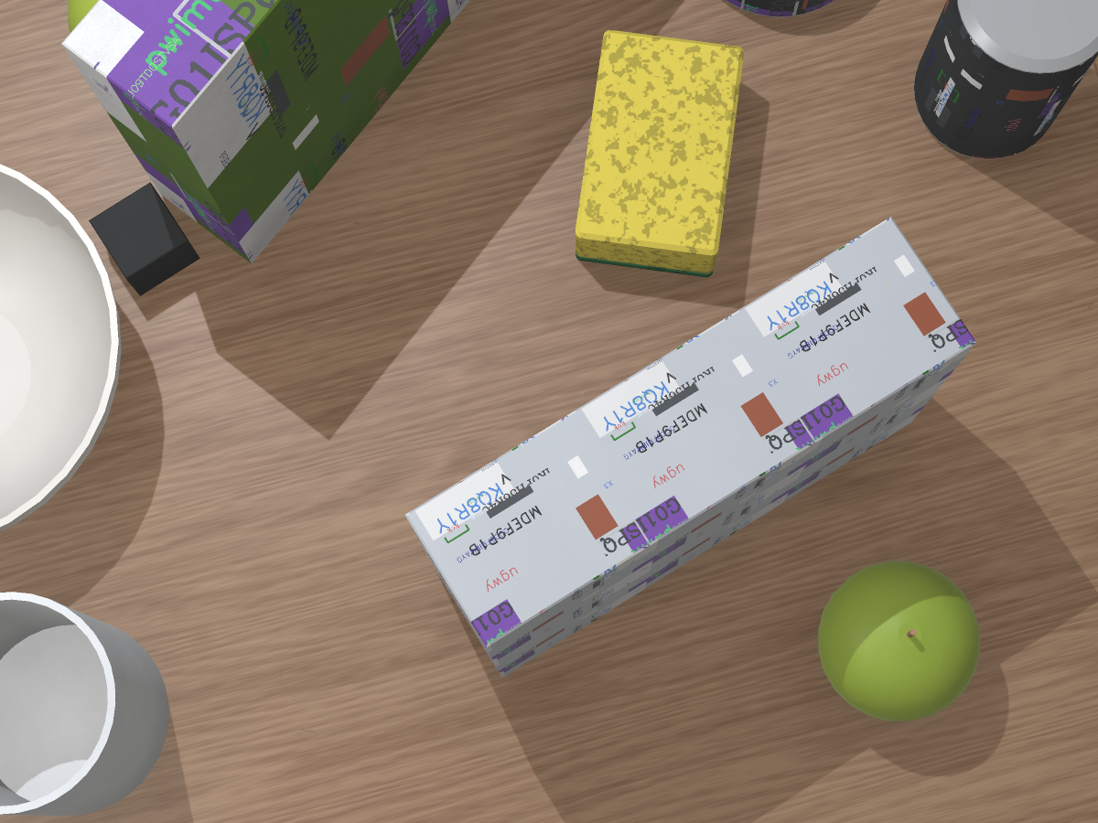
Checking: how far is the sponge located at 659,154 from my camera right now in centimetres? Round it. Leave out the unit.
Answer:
93
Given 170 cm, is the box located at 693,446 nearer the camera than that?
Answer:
yes
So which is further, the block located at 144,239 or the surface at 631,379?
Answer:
block located at 144,239
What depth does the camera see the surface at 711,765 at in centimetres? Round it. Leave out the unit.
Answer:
92
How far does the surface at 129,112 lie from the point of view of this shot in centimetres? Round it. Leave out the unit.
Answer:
82
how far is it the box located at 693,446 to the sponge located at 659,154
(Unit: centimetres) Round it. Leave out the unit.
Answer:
19
